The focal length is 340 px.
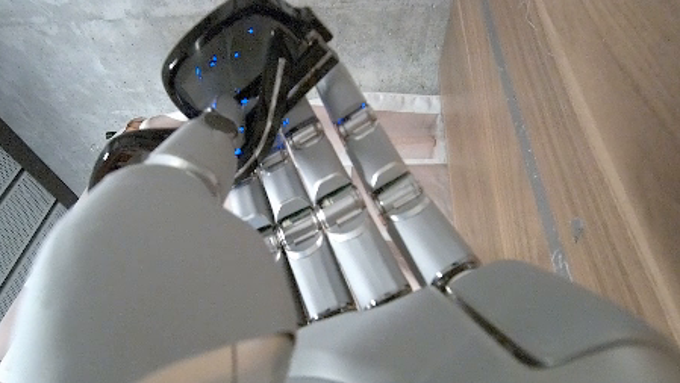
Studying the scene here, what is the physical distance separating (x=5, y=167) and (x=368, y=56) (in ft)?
4.469

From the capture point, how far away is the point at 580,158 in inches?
11.72

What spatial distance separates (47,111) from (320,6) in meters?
1.000

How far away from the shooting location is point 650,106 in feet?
0.782

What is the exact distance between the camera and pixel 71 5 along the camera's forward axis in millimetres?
809

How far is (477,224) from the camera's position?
51.4cm

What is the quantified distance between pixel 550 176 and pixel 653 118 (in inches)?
4.19

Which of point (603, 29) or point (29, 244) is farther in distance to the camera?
point (29, 244)

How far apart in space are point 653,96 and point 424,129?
602mm

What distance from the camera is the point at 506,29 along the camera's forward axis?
0.481 meters

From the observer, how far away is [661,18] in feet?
0.789

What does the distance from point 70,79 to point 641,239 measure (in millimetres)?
1296

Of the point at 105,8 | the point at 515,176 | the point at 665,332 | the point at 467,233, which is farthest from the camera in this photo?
the point at 105,8

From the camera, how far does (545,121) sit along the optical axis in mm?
359

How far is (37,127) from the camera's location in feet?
3.644

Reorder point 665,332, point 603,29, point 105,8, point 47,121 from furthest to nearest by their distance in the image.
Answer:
point 47,121 > point 105,8 > point 603,29 > point 665,332

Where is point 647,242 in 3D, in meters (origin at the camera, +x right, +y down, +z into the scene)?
(0.176, 0.030, 0.225)

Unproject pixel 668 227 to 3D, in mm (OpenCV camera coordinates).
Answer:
(176, 20, 213)

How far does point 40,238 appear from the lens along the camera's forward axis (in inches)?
48.93

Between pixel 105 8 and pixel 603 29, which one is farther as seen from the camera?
pixel 105 8

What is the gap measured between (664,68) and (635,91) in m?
0.021

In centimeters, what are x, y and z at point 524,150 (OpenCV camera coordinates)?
(18.8, -3.6, 39.3)

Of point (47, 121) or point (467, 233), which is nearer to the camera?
point (467, 233)
